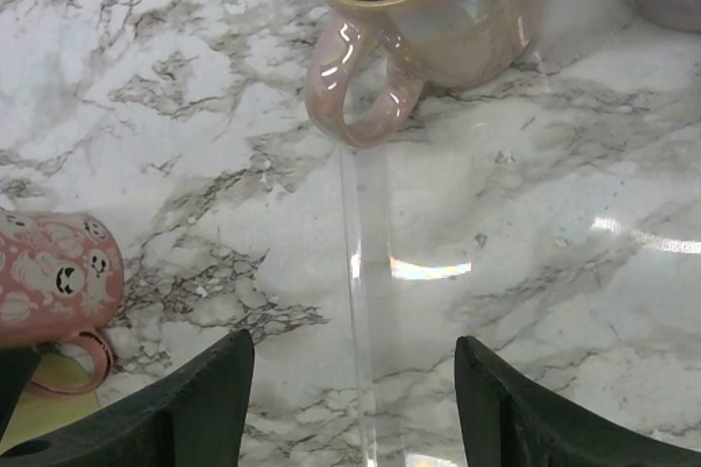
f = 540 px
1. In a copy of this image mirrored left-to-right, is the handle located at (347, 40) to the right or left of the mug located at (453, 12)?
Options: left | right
right
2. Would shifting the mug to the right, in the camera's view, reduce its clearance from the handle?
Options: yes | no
no
